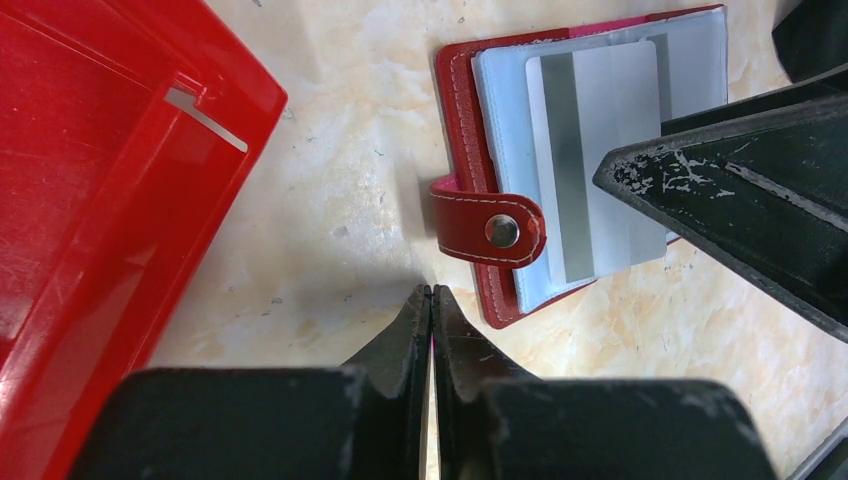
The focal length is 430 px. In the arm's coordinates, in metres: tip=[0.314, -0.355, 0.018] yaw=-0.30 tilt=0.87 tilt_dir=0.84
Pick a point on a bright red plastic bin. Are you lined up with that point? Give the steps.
Bright red plastic bin: at (122, 177)
Going straight down, the gripper lands at: (424, 292)
Error right in the image ≈ -0.080 m
Error up in the image ≈ 0.037 m
Image right, in the arm's axes = (cos(yaw), sin(yaw)) = (cos(-0.30), sin(-0.30)) = (0.955, -0.296)
Image up, in the arm's axes = (-sin(yaw), cos(yaw)) = (0.296, 0.955)
Move = error right * image right + error up * image up = -0.080 * (0.955, -0.296) + 0.037 * (0.296, 0.955) = (-0.065, 0.059) m
Goal = tip + move = (0.314, -0.355) + (-0.065, 0.059) = (0.249, -0.296) m
Length of the move = sqrt((-0.065)^2 + 0.059^2) = 0.088 m
Lined up (within 0.02 m)? 0.088 >= 0.02, so no
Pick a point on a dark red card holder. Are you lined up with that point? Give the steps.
Dark red card holder: at (466, 197)
Going straight down, the gripper lands at: (424, 292)
Error right in the image ≈ 0.002 m
Error up in the image ≈ 0.033 m
Image right, in the arm's axes = (cos(yaw), sin(yaw)) = (cos(-0.30), sin(-0.30)) = (0.955, -0.296)
Image up, in the arm's axes = (-sin(yaw), cos(yaw)) = (0.296, 0.955)
Move = error right * image right + error up * image up = 0.002 * (0.955, -0.296) + 0.033 * (0.296, 0.955) = (0.012, 0.031) m
Goal = tip + move = (0.314, -0.355) + (0.012, 0.031) = (0.326, -0.324) m
Length of the move = sqrt(0.012^2 + 0.031^2) = 0.033 m
Lined up (within 0.02 m)? 0.033 >= 0.02, so no
